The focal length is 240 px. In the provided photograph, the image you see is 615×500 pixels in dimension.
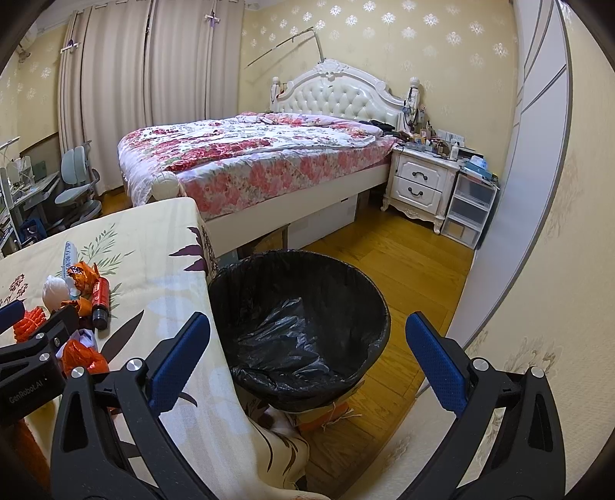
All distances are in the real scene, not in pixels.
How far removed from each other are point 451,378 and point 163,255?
13.82 inches

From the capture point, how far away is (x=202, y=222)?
1.563 ft

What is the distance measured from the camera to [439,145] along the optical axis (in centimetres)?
159.9

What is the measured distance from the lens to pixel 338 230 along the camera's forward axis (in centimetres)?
162.5

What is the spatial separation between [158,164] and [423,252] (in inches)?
60.95

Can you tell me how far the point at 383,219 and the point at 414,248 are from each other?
1.301 feet

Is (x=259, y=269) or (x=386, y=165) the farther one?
(x=386, y=165)

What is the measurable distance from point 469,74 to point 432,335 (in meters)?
2.30

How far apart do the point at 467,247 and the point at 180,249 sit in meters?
1.89

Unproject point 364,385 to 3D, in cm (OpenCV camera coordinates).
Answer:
(20.4, 49.6, 74.2)

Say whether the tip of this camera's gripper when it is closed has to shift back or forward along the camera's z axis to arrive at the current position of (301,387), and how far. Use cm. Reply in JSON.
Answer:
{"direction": "forward", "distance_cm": 9.2}

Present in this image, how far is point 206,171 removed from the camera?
73.1cm

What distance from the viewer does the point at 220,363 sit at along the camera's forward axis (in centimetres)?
19.0

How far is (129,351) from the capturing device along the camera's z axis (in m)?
0.17

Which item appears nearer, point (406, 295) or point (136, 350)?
point (136, 350)

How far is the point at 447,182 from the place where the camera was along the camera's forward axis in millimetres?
1452

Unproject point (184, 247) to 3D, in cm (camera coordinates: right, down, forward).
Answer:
(-18.3, -0.1, 31.8)

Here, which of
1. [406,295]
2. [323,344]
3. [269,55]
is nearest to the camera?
[323,344]

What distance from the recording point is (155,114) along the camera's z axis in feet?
6.87

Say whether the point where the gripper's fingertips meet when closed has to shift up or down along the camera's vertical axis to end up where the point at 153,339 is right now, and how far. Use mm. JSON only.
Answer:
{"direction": "down", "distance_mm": 56}

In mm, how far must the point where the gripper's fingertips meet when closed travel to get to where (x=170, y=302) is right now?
191

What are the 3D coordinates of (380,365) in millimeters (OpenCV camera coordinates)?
(281, 455, 811)

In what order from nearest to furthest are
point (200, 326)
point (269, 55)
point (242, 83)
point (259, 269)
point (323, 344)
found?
point (200, 326), point (323, 344), point (259, 269), point (269, 55), point (242, 83)

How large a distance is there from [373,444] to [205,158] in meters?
1.13

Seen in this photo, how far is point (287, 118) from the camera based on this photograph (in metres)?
1.78

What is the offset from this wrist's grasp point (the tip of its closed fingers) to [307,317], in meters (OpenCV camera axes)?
(-0.003, 0.088, 0.288)
